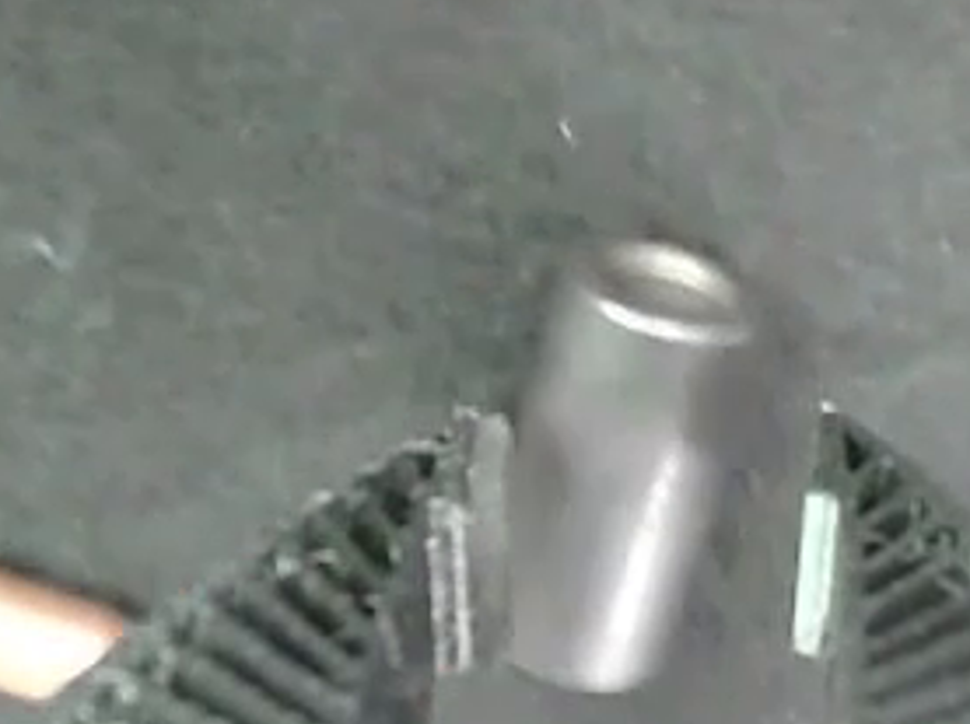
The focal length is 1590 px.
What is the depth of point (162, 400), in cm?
14.8
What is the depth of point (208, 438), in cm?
14.9
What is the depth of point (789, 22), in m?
0.130
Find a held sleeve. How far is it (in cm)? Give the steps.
Position in the image: (621, 452)
Edges: (558, 682), (692, 251)
Apparent size = sqrt((692 - 558)^2 + (682 - 251)^2) = 451 px
Actual size ≈ 3.8 cm
Distance from the camera = focal length * actual size / apparent size = 1590 * 3.8 / 451 = 13.4 cm
